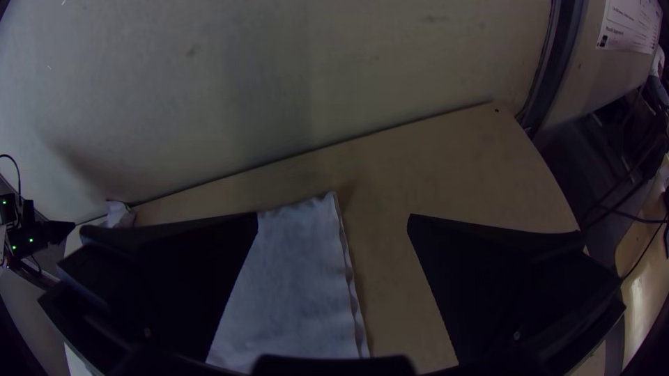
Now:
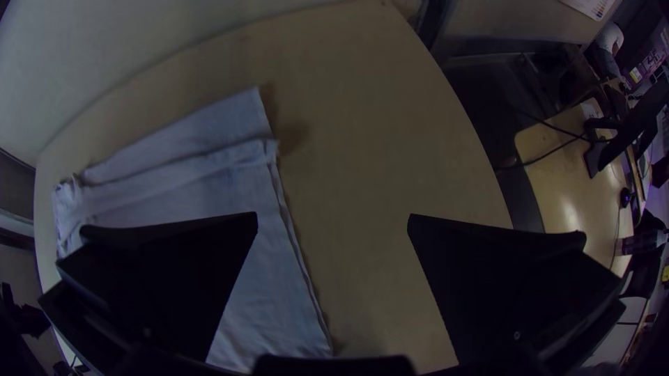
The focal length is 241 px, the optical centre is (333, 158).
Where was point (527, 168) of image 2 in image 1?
[622, 284]
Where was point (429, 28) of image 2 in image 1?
[531, 123]
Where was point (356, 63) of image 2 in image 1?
hidden
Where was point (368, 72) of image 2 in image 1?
hidden
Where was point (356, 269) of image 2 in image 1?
out of view
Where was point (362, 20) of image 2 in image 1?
[480, 144]
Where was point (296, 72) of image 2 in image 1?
[402, 252]
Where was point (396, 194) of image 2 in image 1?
out of view
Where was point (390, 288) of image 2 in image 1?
out of view
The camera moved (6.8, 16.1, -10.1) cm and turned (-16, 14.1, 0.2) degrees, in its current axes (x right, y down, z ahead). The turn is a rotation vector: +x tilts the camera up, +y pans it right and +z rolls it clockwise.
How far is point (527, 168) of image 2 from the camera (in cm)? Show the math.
Match in image 1: (622, 284)
Lens distortion: too large to triangulate
Estimated depth ≈ 41.6 cm
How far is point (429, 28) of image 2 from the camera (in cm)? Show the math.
Match in image 1: (531, 123)
Lens distortion: too large to triangulate
Estimated depth ≈ 54.3 cm
